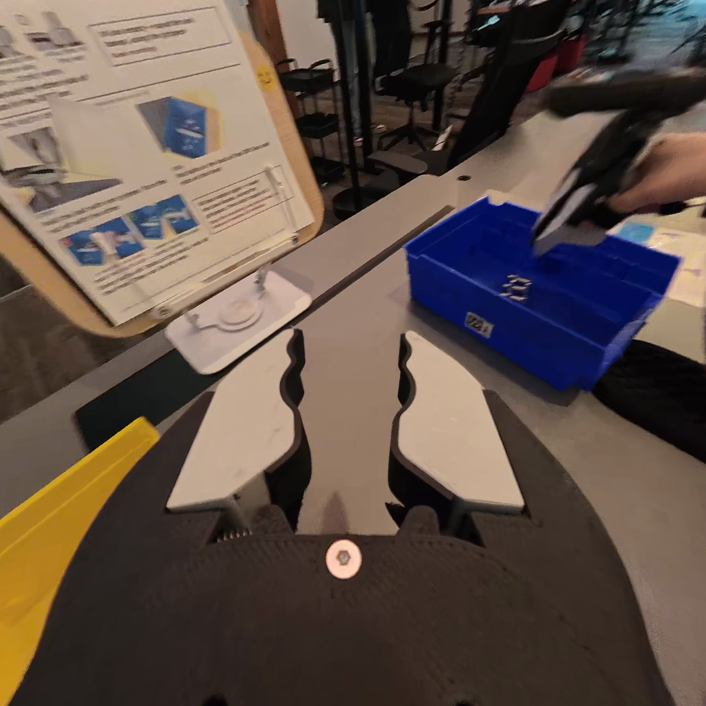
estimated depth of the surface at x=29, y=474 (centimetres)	38
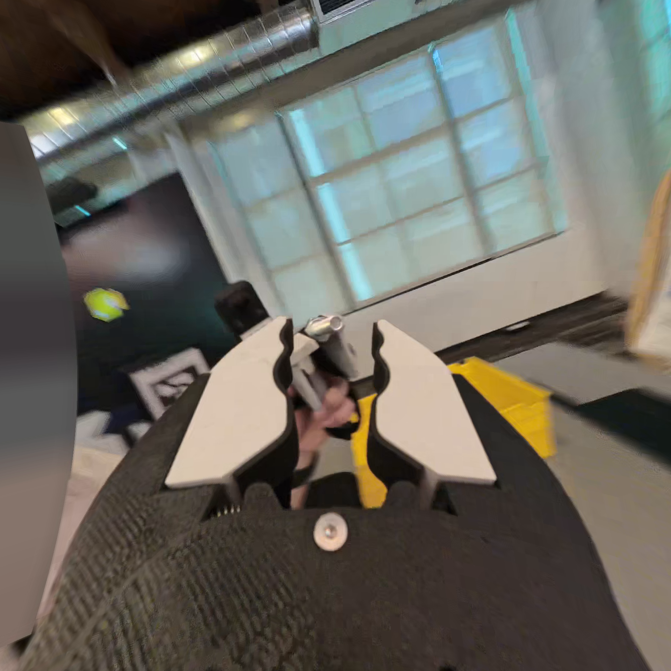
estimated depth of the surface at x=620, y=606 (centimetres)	24
